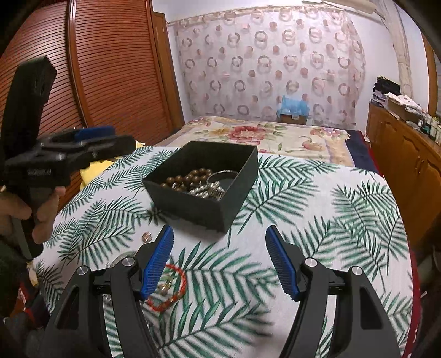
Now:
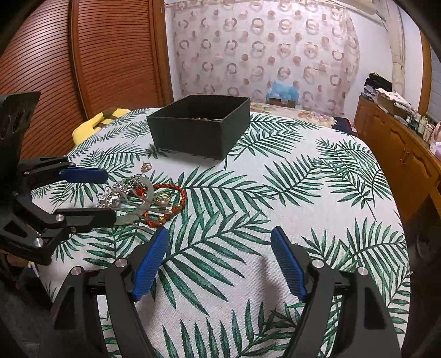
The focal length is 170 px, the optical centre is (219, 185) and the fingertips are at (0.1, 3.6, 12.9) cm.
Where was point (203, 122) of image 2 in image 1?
[201, 199]
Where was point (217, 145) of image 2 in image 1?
[219, 221]
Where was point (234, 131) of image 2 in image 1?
[239, 196]
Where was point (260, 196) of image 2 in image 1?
[262, 283]
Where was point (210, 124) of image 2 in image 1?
[209, 202]
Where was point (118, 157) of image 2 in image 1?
[120, 216]
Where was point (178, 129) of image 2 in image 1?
[176, 200]
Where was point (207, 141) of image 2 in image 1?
[207, 215]
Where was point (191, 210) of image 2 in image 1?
[192, 297]
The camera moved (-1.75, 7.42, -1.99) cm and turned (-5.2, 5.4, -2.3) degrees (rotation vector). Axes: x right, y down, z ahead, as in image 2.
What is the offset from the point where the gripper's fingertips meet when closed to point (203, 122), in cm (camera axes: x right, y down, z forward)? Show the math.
Match in image 1: (201, 199)
Lens distortion: small
Corrected for the turn = (201, 199) rotated by (5.2, -5.4, 2.3) degrees = (184, 183)
Disparity in y = 183 − 122 = 61 px
Pixels from centre = 183 − 185 = -2 px
Depth = (focal length × move down − pixels from centre × move ahead) / disparity = (170 × 7.42 − (-2) × (-1.99)) / 61 = (1261.4 − 3.98) / 61 = 1257.42 / 61 = 20.6 cm
Right of the camera ≈ -2.1 cm
Down from the camera ≈ -8.2 cm
Offset = (right, down, depth) − fingertips = (-2.1, -8.2, 20.6) − (0.1, 3.6, 12.9) = (-2.2, -11.8, 7.7) cm
Would closing now pinch that exact spot? no
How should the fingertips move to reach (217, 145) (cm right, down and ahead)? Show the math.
Match in image 1: (219, 221)
Lens distortion: small
Corrected for the turn = (219, 221) rotated by (5.2, -5.4, 2.3) degrees = (202, 205)
Disparity in y = 205 − 145 = 60 px
Pixels from centre = 205 − 185 = 20 px
Depth = (focal length × move down − pixels from centre × move ahead) / disparity = (170 × 7.42 − 20 × (-1.99)) / 60 = (1261.4 − (-39.8)) / 60 = 1301.2 / 60 = 21.7 cm
Right of the camera ≈ -0.2 cm
Down from the camera ≈ -5.3 cm
Offset = (right, down, depth) − fingertips = (-0.2, -5.3, 21.7) − (0.1, 3.6, 12.9) = (-0.3, -8.9, 8.8) cm
Would closing now pinch that exact spot? no
